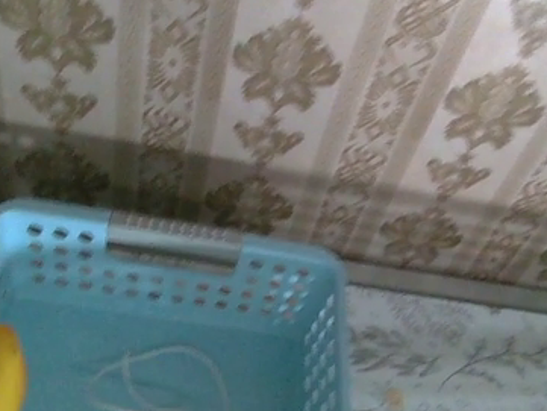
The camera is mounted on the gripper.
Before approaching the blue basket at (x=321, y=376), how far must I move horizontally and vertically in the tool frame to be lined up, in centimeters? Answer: right: 0.8, then down: 20.5
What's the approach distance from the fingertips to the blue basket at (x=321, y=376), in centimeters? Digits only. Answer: 17.8
